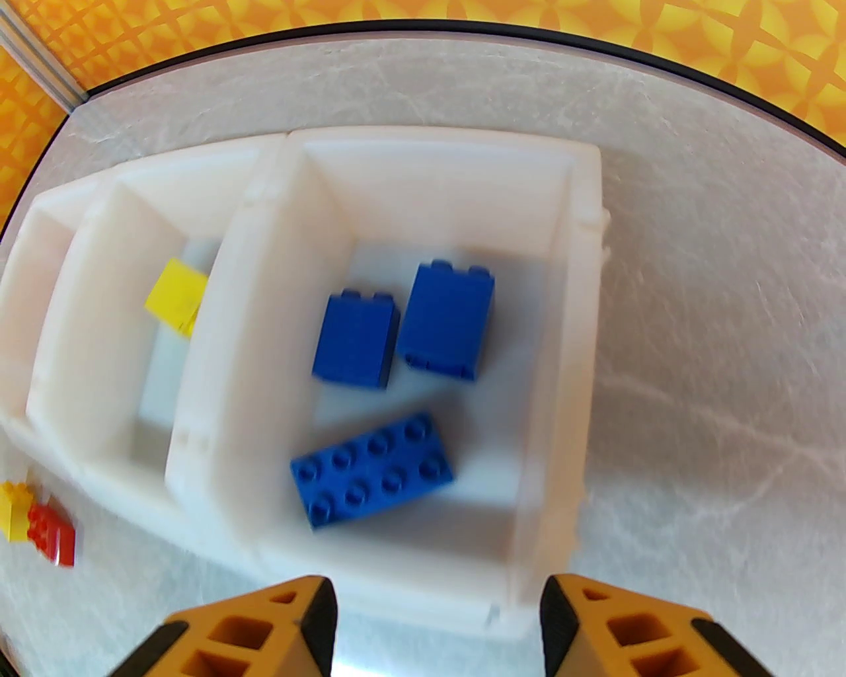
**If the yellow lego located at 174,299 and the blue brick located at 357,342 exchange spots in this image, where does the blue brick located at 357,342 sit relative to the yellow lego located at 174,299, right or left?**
left

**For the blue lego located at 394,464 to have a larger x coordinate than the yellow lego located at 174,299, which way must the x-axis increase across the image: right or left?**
right

